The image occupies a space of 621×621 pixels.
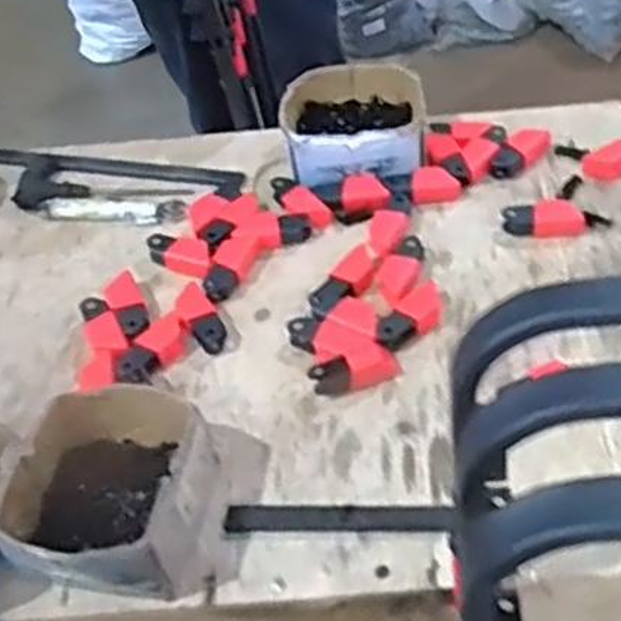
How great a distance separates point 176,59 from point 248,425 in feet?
2.983

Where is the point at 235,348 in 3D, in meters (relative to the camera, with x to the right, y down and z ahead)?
(-0.075, 0.036, 0.979)

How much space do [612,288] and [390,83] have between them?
67.9 centimetres

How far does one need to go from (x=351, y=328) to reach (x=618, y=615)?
352 millimetres

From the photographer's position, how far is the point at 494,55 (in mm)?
2602

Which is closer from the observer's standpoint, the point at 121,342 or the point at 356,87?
the point at 121,342

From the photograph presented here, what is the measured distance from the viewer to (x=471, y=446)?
1.742 feet

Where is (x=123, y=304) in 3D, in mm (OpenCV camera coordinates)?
(-195, -9, 1011)

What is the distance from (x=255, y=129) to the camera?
122.3 centimetres

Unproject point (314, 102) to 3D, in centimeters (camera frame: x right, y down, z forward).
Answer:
(0.6, -26.1, 115.5)

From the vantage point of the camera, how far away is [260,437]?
90.2 centimetres

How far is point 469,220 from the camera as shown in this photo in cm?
105.4

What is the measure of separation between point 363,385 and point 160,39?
36.29 inches

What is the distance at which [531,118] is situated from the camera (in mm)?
1174

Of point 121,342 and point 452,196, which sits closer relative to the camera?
point 121,342

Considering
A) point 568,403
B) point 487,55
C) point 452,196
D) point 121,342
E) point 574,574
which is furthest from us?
point 487,55

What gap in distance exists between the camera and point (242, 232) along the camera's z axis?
105.0 cm

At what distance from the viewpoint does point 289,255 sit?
3.449 feet

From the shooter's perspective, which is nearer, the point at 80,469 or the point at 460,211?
the point at 80,469

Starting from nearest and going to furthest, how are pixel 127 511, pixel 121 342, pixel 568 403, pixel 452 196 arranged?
1. pixel 568 403
2. pixel 127 511
3. pixel 121 342
4. pixel 452 196

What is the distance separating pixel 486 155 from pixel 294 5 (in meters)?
0.578

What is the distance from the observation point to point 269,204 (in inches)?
43.41

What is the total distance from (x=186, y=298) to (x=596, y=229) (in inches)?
17.83
